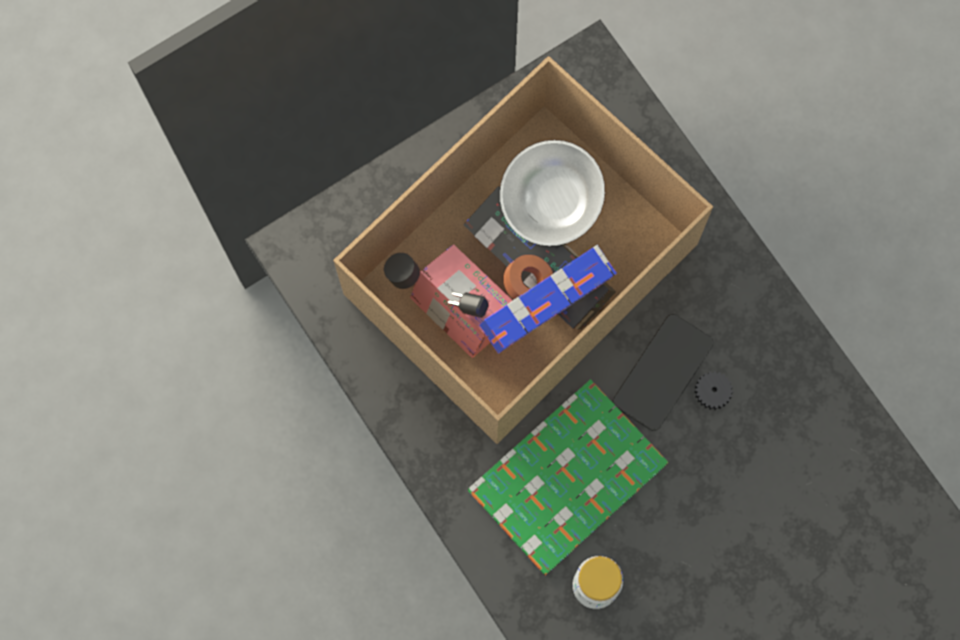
The bowl seen at (552, 193) is at a depth of 7.7 feet.
As far as I can tell, the charger seen at (472, 304) is 7.5 feet from the camera.
Of the two, pixel (694, 133) and pixel (803, 617), the farther is pixel (694, 133).
